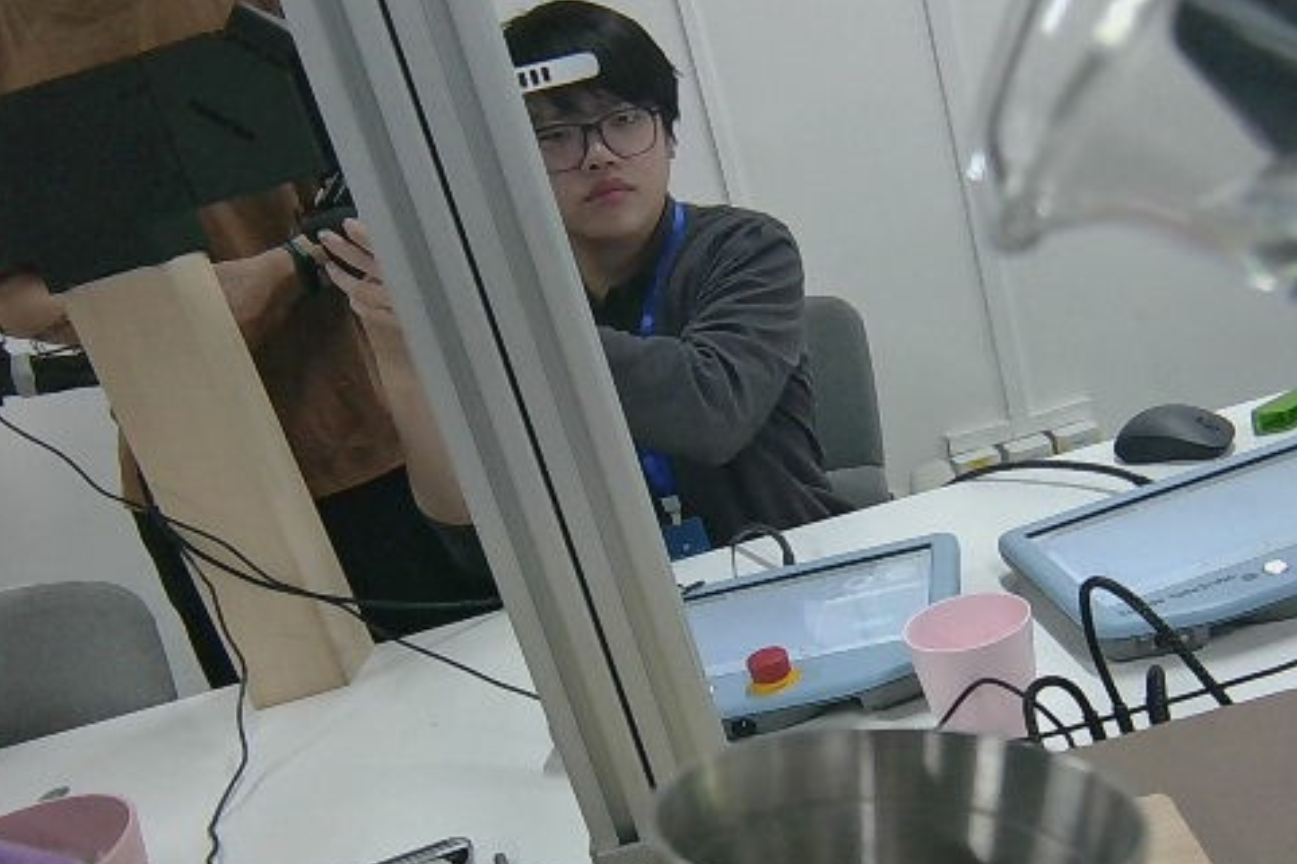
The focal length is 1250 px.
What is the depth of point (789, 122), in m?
2.24
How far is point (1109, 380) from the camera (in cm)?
246.3
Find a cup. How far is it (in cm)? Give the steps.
Location: (964, 639)
Edge pixels: (916, 664), (1034, 664)
Size in the image = 1034 − 916 = 118 px
Actual size ≈ 6.8 cm
Depth = focal length × actual size ÷ size in the image = 1250 × 6.8 ÷ 118 = 72.0 cm
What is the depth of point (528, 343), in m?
0.44
